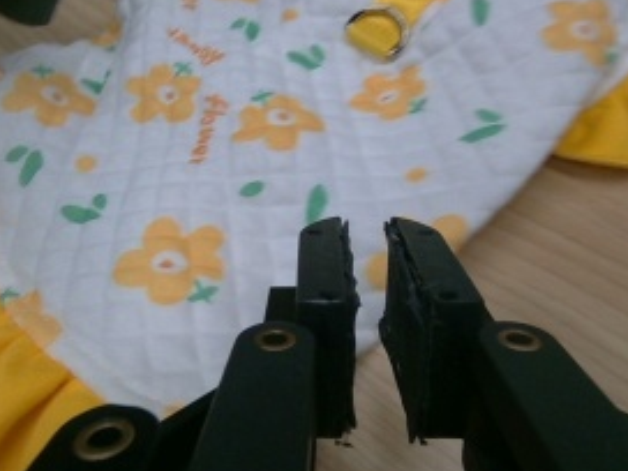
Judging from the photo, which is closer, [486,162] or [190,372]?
[190,372]

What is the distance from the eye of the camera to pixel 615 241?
157 millimetres

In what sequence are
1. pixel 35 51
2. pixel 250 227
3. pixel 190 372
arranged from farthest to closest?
1. pixel 35 51
2. pixel 250 227
3. pixel 190 372

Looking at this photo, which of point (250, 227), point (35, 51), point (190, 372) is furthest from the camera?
point (35, 51)

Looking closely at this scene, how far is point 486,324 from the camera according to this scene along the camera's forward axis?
0.073 meters

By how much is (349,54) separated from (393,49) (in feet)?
0.058

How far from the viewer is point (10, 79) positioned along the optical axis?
0.191m

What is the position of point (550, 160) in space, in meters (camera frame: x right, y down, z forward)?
(0.085, -0.027, 0.178)

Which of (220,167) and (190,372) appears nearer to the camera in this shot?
(190,372)

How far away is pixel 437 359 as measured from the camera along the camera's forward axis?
7.4 cm

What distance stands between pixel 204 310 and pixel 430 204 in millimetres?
76

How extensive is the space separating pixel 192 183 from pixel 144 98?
4.7cm

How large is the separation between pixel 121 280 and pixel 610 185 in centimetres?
16.2

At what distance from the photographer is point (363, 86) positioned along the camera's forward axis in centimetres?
19.0

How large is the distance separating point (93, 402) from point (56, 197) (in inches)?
2.74

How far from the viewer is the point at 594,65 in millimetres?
167

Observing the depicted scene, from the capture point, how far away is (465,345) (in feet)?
0.240

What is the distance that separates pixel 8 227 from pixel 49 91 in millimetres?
59

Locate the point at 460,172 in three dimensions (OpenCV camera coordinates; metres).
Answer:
(0.048, -0.021, 0.162)

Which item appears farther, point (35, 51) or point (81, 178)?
point (35, 51)

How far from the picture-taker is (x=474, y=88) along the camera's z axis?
0.177m

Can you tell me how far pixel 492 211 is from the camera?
158 mm

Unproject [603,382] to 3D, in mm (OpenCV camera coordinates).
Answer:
(77, 39, 132)
